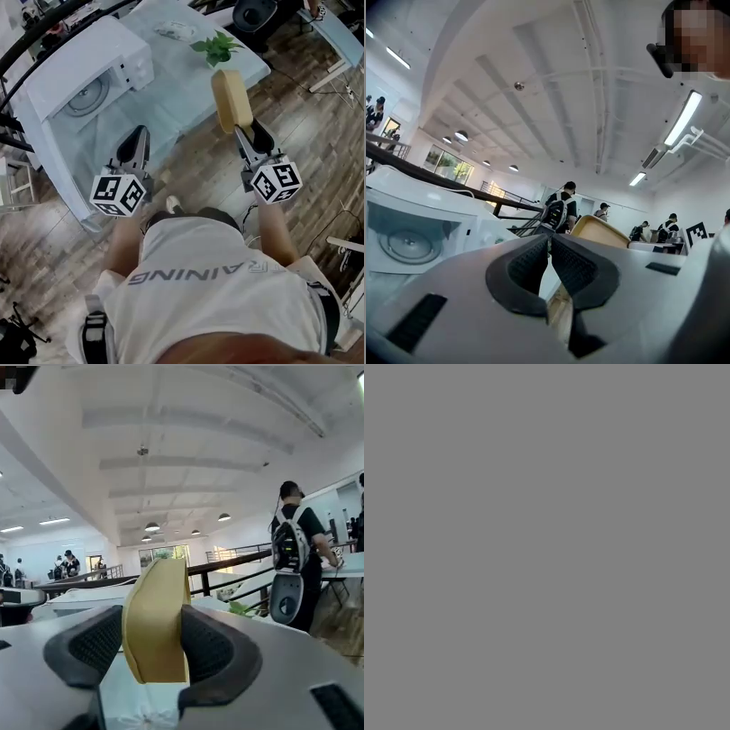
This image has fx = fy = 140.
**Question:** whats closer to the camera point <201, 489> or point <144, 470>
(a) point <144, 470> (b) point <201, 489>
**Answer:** a

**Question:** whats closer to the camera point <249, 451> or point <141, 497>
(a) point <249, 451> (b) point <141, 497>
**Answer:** a

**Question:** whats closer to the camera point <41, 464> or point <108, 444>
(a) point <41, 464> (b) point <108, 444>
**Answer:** a

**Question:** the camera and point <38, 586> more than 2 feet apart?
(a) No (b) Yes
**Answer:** b

